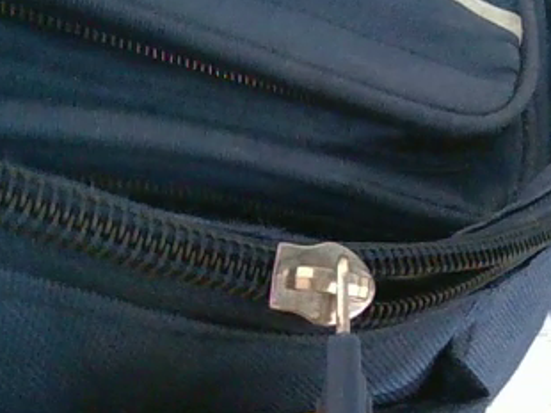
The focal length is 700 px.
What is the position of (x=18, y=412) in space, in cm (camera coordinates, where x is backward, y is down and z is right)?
(-12.6, 3.7, -4.5)

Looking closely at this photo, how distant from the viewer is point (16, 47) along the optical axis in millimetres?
150

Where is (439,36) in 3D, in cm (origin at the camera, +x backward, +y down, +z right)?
(-20.4, -5.0, 4.9)

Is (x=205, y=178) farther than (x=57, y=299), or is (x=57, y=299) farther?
(x=205, y=178)

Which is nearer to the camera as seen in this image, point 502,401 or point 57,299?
point 57,299

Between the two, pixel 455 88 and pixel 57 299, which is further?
pixel 455 88

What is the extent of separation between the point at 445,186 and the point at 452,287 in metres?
0.060

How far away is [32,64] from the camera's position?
0.492 feet

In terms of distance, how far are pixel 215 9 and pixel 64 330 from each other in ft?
0.280

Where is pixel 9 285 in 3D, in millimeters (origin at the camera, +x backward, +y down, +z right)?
(-116, 13, -43)

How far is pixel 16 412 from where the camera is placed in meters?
0.126

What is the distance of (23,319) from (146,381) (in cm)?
2.4

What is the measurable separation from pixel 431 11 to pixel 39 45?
113mm

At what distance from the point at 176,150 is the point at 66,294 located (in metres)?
0.046

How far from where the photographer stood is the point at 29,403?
12.6 centimetres

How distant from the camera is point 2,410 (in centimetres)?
12.5

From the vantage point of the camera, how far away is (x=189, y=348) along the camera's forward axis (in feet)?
0.413

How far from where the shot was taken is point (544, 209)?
5.94 inches

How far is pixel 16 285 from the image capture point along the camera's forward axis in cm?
11.6

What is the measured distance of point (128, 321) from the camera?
4.84 inches

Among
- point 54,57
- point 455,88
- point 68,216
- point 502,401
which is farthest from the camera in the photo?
point 502,401

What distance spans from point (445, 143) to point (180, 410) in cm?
10.2

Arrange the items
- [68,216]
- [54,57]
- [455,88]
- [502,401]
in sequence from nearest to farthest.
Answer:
[68,216], [54,57], [455,88], [502,401]
